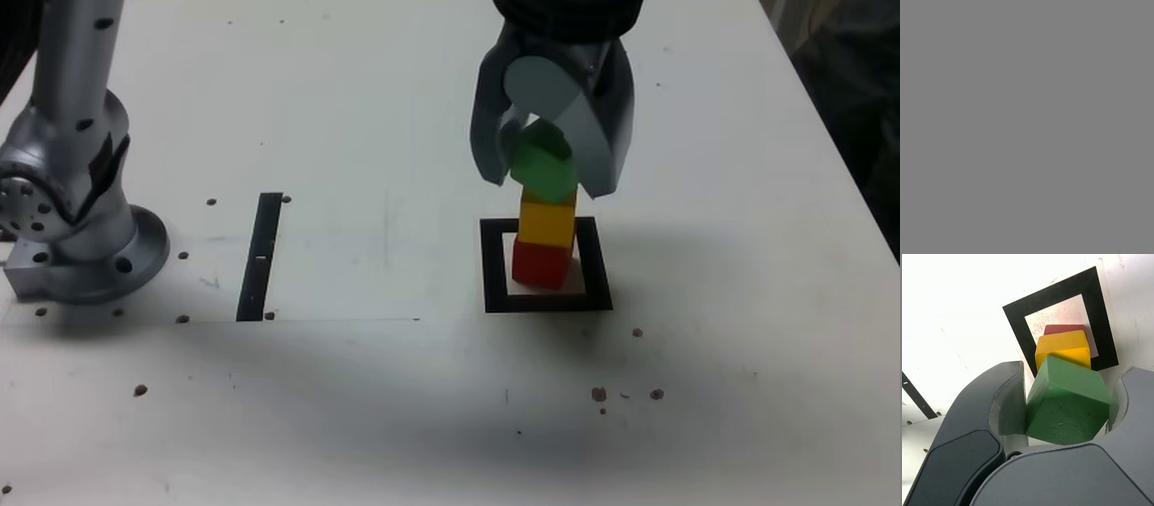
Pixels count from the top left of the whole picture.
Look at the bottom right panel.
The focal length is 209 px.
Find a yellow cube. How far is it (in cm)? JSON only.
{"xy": [1062, 349], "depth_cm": 15.2}
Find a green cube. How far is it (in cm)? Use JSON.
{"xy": [1067, 401], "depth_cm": 11.0}
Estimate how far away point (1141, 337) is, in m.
0.215
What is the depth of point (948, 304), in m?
0.227
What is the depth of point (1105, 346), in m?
0.226
